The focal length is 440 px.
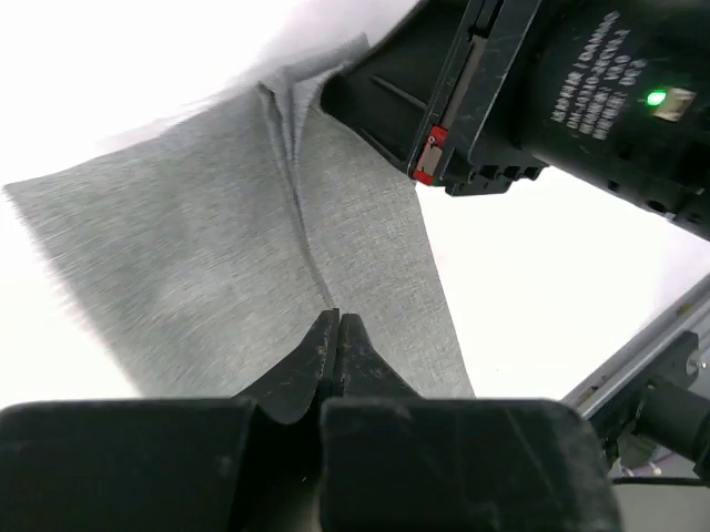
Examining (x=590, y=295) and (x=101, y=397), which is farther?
(x=590, y=295)

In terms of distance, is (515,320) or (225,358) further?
(515,320)

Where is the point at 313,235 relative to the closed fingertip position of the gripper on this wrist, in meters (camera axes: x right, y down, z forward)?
(-0.018, -0.036, 0.086)

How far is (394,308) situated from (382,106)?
12.9 cm

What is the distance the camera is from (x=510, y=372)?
13.60 inches

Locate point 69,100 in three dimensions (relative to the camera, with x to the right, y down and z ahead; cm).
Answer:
(-11.5, -6.9, 17.1)

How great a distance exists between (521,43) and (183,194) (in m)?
0.152

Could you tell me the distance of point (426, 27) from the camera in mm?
163

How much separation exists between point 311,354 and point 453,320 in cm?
21.4

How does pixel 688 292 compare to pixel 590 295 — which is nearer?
pixel 590 295

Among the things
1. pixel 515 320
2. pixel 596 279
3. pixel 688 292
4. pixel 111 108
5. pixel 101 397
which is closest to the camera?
pixel 111 108

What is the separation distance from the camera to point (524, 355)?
34.9cm

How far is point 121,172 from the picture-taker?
186mm

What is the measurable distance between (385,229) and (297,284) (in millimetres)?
61

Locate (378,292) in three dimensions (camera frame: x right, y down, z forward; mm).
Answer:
(13, 12, 264)

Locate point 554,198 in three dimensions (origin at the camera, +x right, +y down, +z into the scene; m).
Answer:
(0.146, -0.055, 0.321)

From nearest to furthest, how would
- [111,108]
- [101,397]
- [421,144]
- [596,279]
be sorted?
[421,144], [111,108], [101,397], [596,279]

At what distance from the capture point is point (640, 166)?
4.63 inches

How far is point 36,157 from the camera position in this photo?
0.559 feet

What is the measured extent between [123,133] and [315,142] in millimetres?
88

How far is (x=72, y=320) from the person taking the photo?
0.190 meters

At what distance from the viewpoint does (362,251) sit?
0.253 metres

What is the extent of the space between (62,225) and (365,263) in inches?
5.88

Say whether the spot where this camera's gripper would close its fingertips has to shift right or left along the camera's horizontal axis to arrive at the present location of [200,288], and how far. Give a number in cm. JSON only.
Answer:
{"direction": "left", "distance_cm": 7.2}

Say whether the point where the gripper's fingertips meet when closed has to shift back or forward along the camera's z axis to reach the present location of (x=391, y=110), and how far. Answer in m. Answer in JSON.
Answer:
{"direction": "forward", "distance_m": 0.031}

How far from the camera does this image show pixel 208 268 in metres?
0.213

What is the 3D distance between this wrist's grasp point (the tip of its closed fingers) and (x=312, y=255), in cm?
9.4
